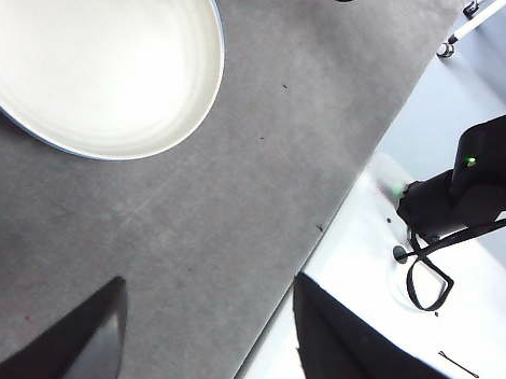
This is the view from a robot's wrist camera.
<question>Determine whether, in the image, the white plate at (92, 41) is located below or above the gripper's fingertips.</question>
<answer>Above</answer>
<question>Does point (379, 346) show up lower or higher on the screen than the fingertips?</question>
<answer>Lower</answer>
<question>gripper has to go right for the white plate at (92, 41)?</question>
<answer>No</answer>
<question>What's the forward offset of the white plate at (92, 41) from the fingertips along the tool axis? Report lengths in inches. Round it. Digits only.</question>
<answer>12</answer>
